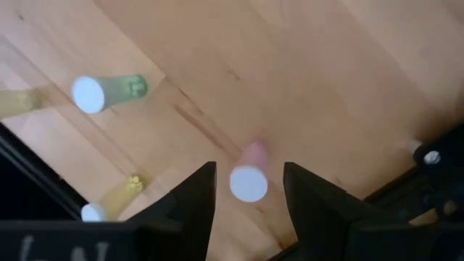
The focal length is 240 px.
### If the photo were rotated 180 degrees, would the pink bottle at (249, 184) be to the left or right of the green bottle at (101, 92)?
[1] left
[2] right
[1] left

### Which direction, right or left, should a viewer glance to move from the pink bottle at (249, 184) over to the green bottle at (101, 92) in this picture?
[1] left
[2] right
[1] left

